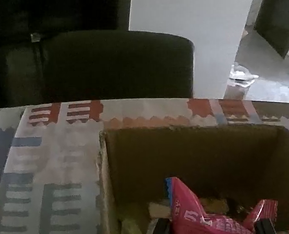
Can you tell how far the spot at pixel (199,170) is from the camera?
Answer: About 32.9 centimetres from the camera.
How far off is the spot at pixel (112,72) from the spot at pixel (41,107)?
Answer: Around 18.4 centimetres, point to point.
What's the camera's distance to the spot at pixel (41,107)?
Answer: About 55.3 centimetres from the camera.
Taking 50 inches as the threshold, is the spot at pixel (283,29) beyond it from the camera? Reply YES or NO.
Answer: YES
